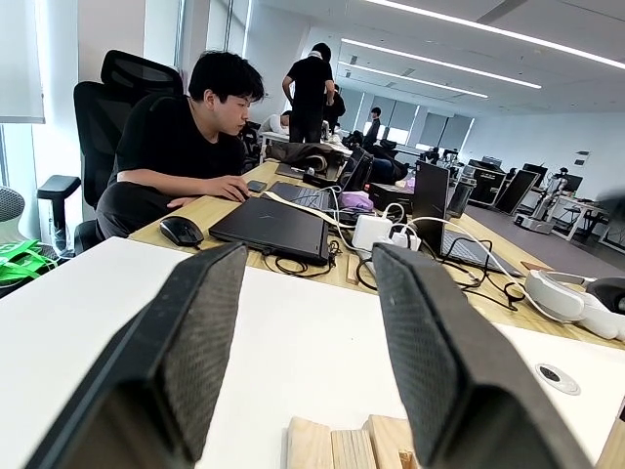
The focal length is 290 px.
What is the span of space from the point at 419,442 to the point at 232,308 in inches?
2.27

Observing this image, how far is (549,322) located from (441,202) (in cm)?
37.6

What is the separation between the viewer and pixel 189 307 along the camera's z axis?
62 mm

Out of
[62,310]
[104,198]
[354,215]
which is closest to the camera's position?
[62,310]

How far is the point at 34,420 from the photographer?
23.0 centimetres

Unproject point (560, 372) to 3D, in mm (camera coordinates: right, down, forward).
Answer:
(378, 198, 448)

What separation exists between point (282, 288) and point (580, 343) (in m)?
0.559

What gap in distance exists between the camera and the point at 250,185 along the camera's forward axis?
1137 mm

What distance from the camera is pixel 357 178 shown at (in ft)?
3.970

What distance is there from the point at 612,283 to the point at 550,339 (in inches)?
13.27

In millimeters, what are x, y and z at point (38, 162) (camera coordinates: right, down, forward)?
(-1226, -357, 1328)

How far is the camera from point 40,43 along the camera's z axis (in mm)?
1142

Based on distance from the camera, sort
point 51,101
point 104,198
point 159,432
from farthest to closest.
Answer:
point 51,101 > point 104,198 > point 159,432

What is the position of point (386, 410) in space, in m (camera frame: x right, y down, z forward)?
(0.080, 0.179, 0.315)

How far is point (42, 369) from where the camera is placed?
0.888 ft

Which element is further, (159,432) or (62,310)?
(62,310)

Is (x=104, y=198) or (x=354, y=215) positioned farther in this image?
(x=354, y=215)

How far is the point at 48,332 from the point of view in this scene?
310 millimetres

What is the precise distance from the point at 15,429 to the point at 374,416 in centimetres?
29.2

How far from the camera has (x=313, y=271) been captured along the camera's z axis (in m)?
0.597

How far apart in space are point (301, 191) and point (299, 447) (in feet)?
3.449

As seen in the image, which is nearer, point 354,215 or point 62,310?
point 62,310

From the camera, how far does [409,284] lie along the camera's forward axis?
2.72 inches
